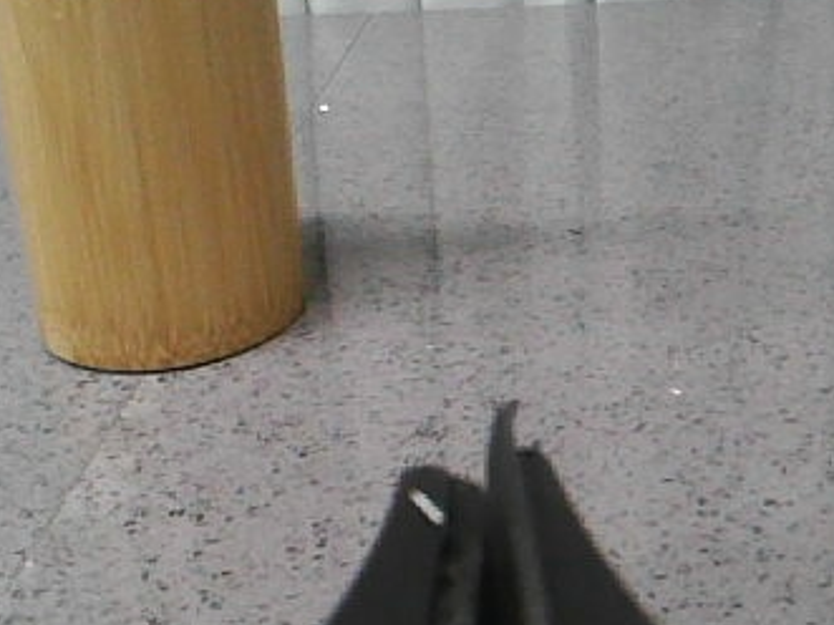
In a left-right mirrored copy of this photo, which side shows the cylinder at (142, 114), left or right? Right.
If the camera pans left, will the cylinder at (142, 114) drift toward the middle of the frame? Yes.
